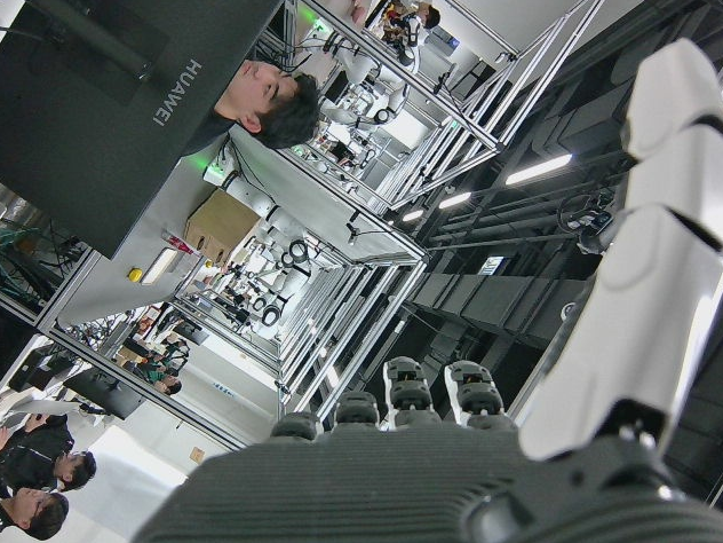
- range delta pixel x=93, y=83 minus pixel x=532, y=479: 689mm
- range to pixel x=686, y=259: 98mm
- farther from lens, pixel x=661, y=519 or pixel x=611, y=276: Pixel x=611, y=276
- spatial distance pixel x=93, y=83 to pixel x=686, y=259: 869mm
